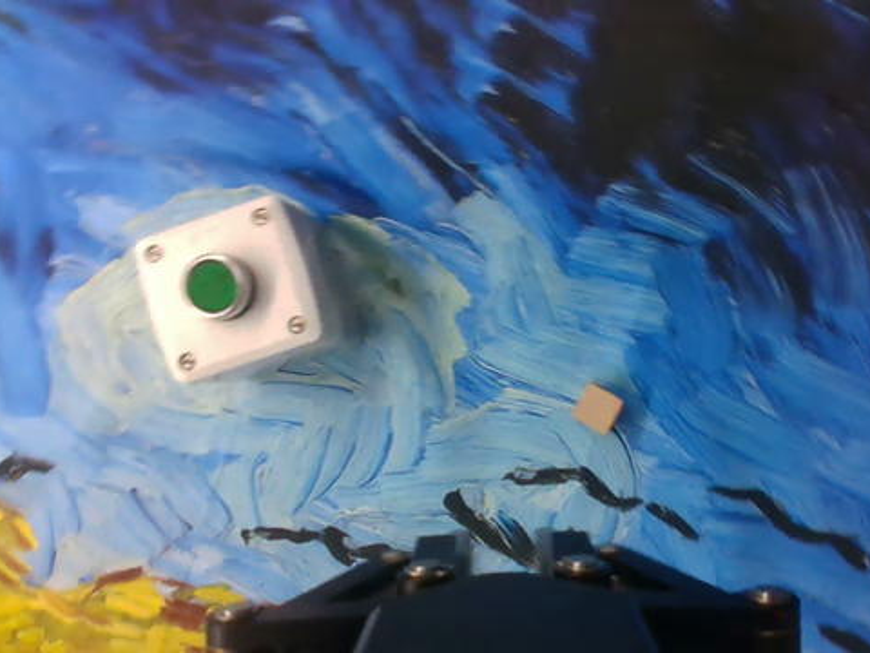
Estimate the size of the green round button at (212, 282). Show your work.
Physical span ≈ 2.2 cm
Opposite edges: (212, 260), (212, 312)
Span in the image = 312 - 260 = 52 px
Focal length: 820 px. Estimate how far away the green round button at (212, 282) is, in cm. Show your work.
Distance = focal length × physical span / span in the image = 820 × 2.2 / 52 = 34.7 cm
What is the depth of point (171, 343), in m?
0.36
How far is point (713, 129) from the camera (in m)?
0.41
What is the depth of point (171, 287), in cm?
35.7
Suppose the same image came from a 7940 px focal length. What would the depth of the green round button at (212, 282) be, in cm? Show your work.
Distance = focal length × physical span / span in the image = 7940 × 2.2 / 52 = 335.9 cm
